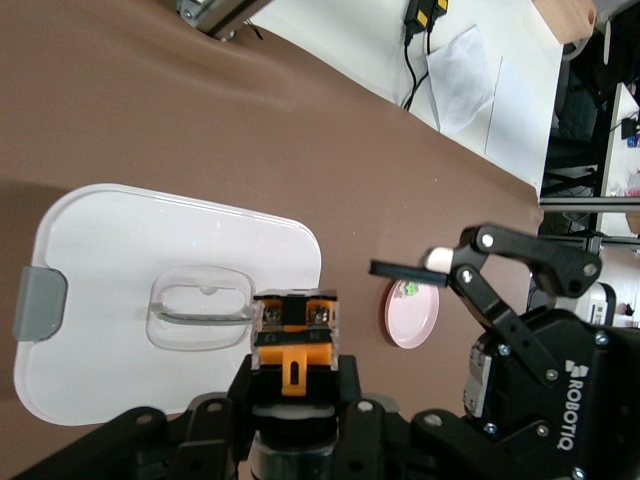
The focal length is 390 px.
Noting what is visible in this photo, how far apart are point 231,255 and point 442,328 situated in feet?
2.396

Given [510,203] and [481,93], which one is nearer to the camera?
[481,93]

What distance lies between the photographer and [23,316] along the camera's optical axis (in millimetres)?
334

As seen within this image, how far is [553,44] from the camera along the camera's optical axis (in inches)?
51.96

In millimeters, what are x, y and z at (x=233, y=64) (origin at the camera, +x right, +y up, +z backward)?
(-138, 277, -593)

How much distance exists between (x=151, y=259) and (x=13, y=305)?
0.665ft

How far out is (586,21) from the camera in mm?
1252

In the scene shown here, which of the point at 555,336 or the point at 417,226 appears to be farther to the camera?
the point at 417,226

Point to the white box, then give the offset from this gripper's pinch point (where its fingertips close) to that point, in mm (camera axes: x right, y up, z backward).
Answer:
[100, 259], offset (-204, 48, -207)

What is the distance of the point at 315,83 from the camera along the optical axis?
0.697 m

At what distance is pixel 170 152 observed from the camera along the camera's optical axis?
55.1cm

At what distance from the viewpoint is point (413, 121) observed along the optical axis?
2.878ft

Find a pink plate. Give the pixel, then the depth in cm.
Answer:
[425,324], 95.7 cm

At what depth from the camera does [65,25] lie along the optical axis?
1.520ft

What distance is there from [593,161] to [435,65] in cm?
158.2

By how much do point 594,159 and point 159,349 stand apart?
7.541ft

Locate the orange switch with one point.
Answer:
(296, 350)

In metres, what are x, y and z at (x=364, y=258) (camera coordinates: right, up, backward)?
(0.087, -0.030, -0.815)

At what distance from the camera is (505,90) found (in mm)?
1138

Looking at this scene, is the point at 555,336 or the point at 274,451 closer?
the point at 274,451
